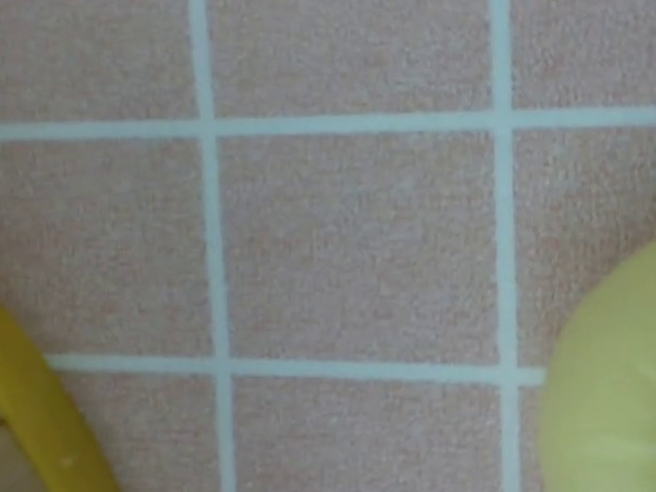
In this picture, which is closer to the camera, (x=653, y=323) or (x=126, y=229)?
(x=653, y=323)

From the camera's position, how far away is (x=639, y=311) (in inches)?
4.42

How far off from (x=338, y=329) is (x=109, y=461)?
4.9cm

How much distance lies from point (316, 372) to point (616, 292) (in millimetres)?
63

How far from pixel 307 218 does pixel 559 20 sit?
0.167ft

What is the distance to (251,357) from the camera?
0.168 m

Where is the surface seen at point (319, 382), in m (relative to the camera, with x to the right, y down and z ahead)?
(-0.001, 0.023, 0.165)

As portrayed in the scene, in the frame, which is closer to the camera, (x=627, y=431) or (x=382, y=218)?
(x=627, y=431)

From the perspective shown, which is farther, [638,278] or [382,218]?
[382,218]

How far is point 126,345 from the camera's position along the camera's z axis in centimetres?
17.5

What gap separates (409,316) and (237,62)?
0.050 metres

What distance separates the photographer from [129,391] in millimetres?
176

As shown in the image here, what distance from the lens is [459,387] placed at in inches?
6.21

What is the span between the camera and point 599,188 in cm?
14.5

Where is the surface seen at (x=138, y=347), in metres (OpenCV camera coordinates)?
(-0.033, 0.018, 0.174)

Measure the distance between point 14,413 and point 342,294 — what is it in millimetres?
56

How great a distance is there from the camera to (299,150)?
6.27 inches

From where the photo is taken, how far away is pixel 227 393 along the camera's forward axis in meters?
0.171

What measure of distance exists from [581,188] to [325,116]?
0.042 meters

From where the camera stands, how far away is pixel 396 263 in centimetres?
15.8

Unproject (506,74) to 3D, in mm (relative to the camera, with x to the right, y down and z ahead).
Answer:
(27, -26, 147)
